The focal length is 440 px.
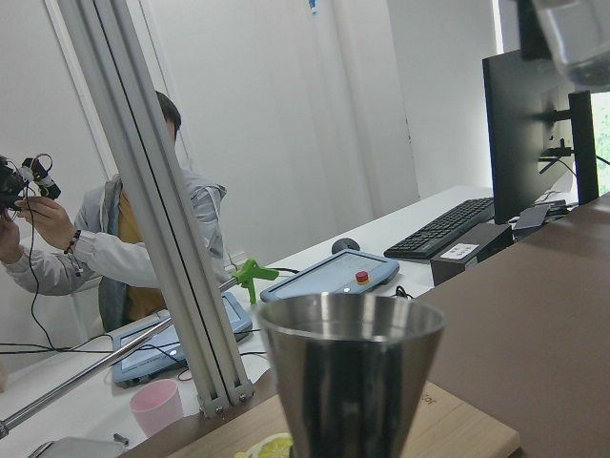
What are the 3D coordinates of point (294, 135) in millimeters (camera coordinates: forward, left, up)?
(2756, 72, 600)

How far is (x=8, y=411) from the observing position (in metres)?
0.91

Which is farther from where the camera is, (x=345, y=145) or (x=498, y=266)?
(x=345, y=145)

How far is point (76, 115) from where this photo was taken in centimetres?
215.1

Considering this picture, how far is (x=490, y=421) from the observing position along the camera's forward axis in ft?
1.42

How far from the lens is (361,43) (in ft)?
7.65

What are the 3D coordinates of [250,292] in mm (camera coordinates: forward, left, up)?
(1110, 139, -152)

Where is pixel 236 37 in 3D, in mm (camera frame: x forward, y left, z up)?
(2498, 387, 1092)

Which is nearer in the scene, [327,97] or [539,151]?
[539,151]

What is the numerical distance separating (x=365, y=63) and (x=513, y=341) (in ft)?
6.79

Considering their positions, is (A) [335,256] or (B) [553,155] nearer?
(B) [553,155]

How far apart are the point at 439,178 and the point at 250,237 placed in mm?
1153

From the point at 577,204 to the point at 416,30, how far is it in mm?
1464

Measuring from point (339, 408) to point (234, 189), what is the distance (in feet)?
8.21

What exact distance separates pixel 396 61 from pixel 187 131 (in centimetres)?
115.7

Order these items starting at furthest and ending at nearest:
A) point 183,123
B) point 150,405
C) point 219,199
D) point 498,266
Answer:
point 183,123 > point 219,199 > point 498,266 > point 150,405

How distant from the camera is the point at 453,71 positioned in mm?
2411

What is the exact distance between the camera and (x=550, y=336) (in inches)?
22.17

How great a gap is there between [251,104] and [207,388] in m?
2.26

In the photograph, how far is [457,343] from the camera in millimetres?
593

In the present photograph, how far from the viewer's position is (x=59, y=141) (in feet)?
6.97

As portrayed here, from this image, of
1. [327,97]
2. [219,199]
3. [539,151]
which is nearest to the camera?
[539,151]

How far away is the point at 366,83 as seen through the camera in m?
2.40
